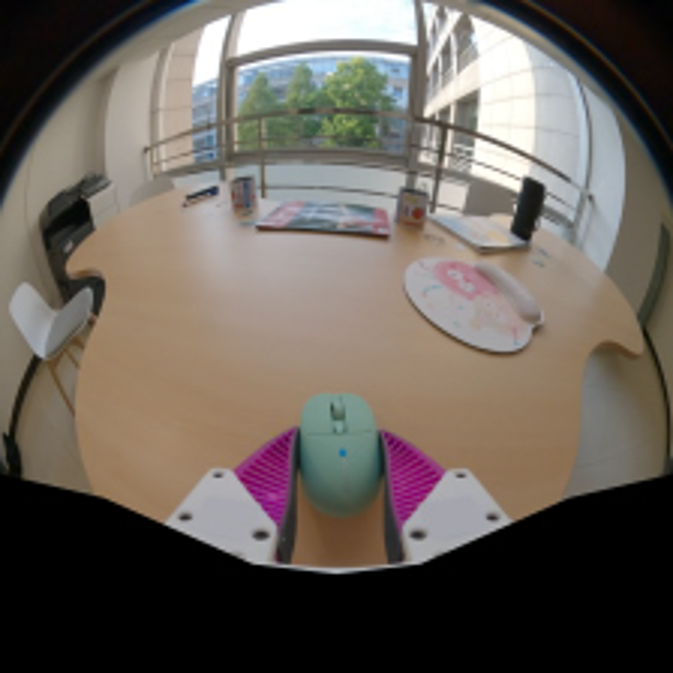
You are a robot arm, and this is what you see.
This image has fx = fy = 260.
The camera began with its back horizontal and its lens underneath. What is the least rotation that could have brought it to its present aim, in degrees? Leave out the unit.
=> 45
